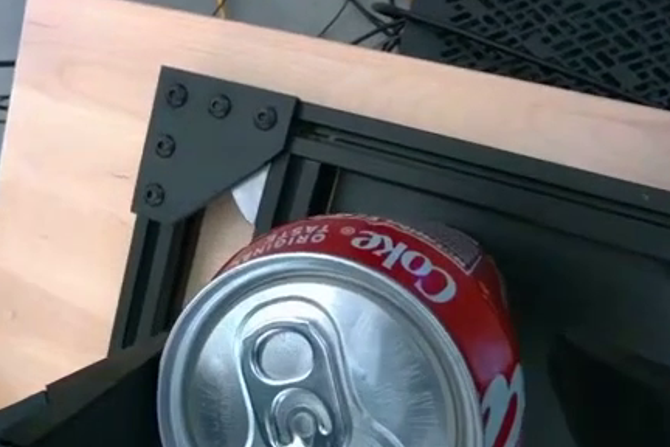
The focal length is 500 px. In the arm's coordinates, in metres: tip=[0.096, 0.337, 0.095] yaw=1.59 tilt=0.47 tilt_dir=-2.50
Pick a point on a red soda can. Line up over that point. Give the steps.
Red soda can: at (337, 404)
Going straight down, the gripper lands at: (372, 356)
Error right in the image ≈ 0.001 m
Error up in the image ≈ -0.003 m
Image right, in the arm's axes = (cos(yaw), sin(yaw)) = (cos(1.59), sin(1.59)) = (-0.019, 1.000)
Image up, in the arm's axes = (-sin(yaw), cos(yaw)) = (-1.000, -0.019)
Move = error right × image right + error up × image up = 0.001 × (-0.019, 1.000) + (-0.003) × (-1.000, -0.019) = (0.003, 0.001) m
New position = tip + move = (0.096, 0.337) + (0.003, 0.001) = (0.099, 0.338) m
Distance to move = √(0.003² + 0.001²) = 0.003 m
Already lined up (within 0.02 m)? 0.003 < 0.02, so yes
